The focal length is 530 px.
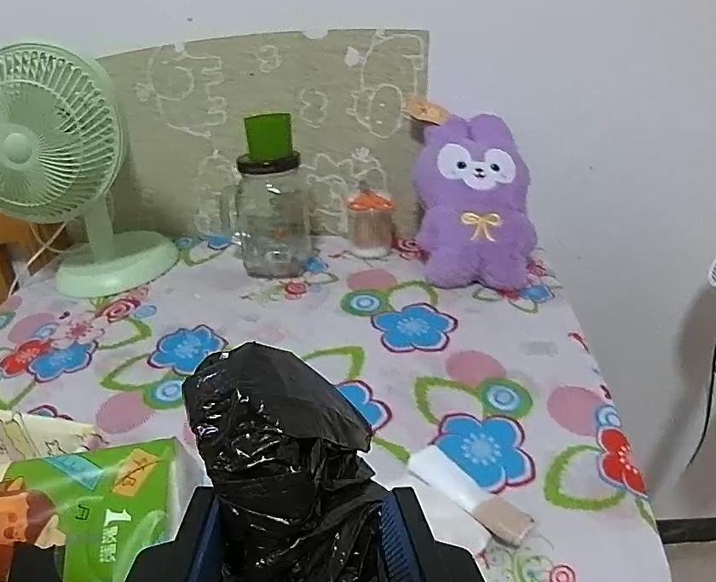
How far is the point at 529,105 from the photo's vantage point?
63.1cm

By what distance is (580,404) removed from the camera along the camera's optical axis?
41.0cm

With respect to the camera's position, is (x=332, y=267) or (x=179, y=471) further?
(x=332, y=267)

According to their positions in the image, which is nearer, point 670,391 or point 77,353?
point 77,353

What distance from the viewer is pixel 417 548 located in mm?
89

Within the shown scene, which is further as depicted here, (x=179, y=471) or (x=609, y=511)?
(x=609, y=511)

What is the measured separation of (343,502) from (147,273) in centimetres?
58.1

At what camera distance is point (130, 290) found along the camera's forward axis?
0.60 meters

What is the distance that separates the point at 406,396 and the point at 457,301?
172 mm

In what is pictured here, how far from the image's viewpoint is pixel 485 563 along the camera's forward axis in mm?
278

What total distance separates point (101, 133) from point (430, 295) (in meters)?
0.39

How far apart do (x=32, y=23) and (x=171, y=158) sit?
318 mm

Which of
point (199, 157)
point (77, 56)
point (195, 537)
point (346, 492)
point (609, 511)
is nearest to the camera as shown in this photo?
point (195, 537)

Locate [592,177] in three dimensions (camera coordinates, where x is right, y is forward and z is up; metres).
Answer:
(0.323, 0.663, 0.163)

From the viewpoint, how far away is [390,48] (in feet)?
2.02

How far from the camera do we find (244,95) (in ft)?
2.15

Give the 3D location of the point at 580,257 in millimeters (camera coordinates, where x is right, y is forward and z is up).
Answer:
(322, 718, 56)

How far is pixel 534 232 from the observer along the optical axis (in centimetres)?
58.9

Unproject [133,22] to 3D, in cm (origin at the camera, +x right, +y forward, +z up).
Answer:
(-29.0, 60.6, 38.0)

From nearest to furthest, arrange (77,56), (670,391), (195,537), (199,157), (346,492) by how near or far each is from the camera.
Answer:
(195,537), (346,492), (77,56), (199,157), (670,391)

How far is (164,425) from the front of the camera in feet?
1.26

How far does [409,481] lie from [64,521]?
0.807 feet

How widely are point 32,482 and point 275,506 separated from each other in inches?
2.94
